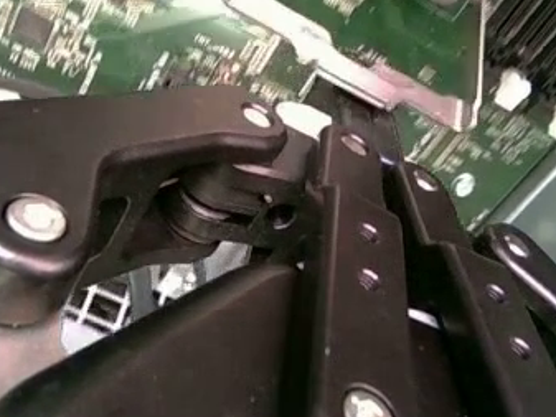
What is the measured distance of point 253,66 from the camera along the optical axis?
20.1 cm

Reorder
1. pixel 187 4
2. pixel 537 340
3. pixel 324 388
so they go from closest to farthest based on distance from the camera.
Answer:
1. pixel 324 388
2. pixel 537 340
3. pixel 187 4

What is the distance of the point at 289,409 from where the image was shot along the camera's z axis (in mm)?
67

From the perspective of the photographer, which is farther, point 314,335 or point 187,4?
point 187,4

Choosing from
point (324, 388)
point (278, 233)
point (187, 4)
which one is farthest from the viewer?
point (187, 4)

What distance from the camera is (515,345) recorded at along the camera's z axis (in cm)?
8.7

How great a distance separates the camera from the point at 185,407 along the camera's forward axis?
65mm

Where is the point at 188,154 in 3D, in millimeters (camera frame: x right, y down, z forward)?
(-13, -8, 100)

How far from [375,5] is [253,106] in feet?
0.277

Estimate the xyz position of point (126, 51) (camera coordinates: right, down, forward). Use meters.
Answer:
(-0.047, -0.048, 0.200)

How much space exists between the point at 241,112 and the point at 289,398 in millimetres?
60

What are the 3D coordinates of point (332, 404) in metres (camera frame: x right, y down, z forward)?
(0.005, 0.018, 0.064)

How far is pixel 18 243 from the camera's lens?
0.224 feet

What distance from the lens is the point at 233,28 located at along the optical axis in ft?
0.634

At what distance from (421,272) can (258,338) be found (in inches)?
1.48

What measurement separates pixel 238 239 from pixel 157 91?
0.028m

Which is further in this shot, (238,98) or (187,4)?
(187,4)

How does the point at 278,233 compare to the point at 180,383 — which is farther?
the point at 278,233

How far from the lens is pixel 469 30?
7.47 inches

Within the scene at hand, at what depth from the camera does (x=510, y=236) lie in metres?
0.123

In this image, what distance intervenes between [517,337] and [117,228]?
5.8cm

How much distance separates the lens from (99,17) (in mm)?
193

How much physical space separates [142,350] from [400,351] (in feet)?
0.093
